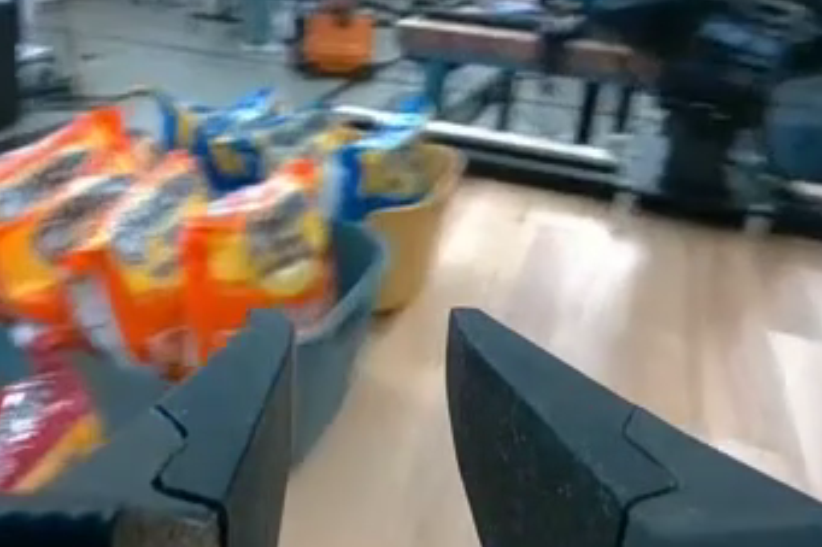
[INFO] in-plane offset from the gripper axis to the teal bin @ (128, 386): 89 millimeters to the left, 132 millimeters down
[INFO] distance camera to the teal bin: 338 millimeters
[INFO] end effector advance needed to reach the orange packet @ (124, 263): 207 millimeters
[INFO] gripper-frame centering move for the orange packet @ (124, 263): 89 millimeters to the left, 79 millimeters down
